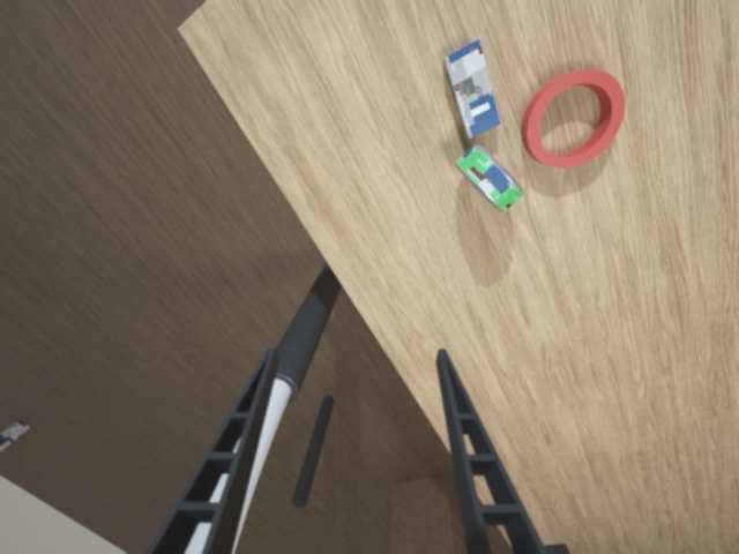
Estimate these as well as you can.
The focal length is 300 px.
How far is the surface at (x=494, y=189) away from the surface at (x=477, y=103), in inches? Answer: 4.3
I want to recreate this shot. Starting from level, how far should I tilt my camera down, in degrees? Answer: 61
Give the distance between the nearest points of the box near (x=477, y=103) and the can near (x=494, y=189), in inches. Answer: 0.4
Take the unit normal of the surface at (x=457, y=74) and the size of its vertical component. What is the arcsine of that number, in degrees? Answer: 89
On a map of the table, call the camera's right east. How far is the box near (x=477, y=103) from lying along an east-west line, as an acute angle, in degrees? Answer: 64
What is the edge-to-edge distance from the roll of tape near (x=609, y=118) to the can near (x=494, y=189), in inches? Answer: 1.4
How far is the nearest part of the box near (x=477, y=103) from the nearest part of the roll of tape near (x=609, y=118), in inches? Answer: 1.1
